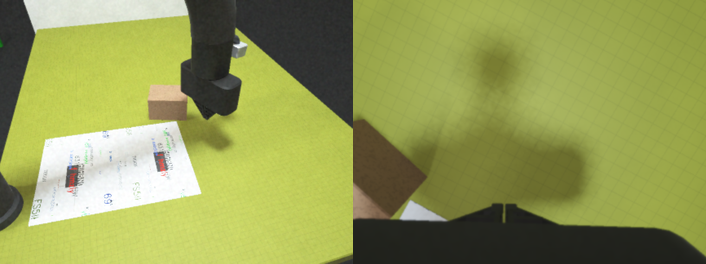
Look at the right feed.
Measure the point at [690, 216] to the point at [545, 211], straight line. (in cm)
11.4
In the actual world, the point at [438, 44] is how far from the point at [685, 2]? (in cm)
17.8
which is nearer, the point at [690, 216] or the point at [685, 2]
point at [685, 2]
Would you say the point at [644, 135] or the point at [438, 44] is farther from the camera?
point at [644, 135]
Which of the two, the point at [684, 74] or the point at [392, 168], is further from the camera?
point at [684, 74]
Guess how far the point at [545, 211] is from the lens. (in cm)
18.5
